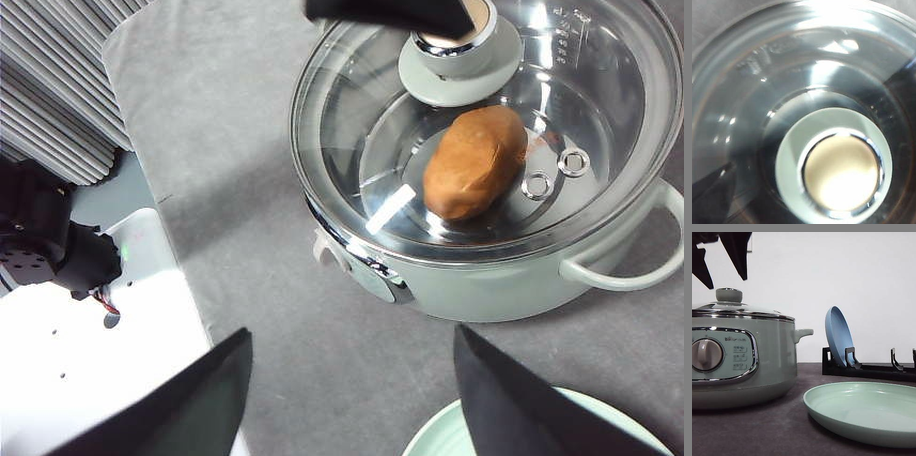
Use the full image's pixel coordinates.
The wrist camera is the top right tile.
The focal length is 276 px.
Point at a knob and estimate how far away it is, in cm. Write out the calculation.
Pixel: (835, 166)
Edges: (809, 194), (873, 152)
Apparent size = sqrt((873 - 809)**2 + (194 - 152)**2) = 77 px
Actual size ~ 4.0 cm
Distance from the camera = focal length * actual size / apparent size = 276 * 4.0 / 77 = 14.3 cm
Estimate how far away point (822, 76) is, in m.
0.292
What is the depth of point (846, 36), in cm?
22.5
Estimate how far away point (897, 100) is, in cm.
29.8
